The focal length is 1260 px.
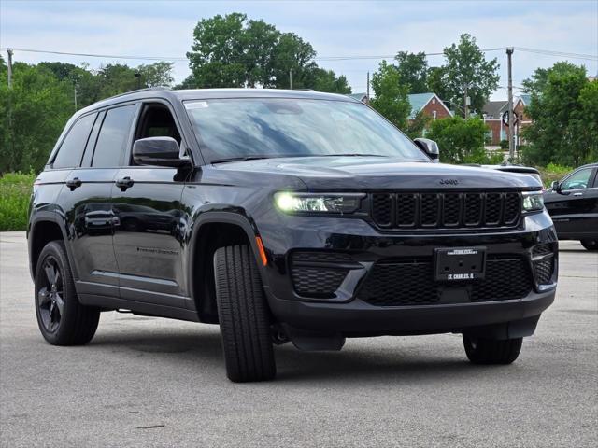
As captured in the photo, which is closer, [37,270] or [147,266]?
[147,266]

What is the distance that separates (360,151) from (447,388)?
76.9 inches

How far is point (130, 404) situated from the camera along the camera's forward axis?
6605 millimetres

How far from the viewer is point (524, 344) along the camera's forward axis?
8.77 meters

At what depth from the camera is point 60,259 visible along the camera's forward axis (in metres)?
9.37

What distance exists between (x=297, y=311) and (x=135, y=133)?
257 centimetres

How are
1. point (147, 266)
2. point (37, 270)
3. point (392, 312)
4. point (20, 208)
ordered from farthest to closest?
1. point (20, 208)
2. point (37, 270)
3. point (147, 266)
4. point (392, 312)

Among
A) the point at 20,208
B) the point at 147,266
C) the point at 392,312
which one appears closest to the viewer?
the point at 392,312

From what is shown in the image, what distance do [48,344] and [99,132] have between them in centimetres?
165

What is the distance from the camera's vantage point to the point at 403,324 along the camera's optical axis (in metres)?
6.78

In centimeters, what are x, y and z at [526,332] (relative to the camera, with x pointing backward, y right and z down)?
(-746, 135, 65)

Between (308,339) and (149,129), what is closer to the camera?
(308,339)

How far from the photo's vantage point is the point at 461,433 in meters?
5.52

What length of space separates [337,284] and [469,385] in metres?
0.96

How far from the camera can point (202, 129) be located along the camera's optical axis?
8.04 meters

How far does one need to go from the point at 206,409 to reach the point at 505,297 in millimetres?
1861

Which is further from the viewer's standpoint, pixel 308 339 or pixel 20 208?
pixel 20 208

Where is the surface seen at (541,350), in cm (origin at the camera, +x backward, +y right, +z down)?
(-845, 163, 85)

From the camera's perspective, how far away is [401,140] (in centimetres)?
866

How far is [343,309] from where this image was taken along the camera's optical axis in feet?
22.0

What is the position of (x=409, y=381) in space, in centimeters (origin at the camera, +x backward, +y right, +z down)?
(-712, 63, 89)

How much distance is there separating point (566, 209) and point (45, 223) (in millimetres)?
13758

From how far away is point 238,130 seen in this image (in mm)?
8023
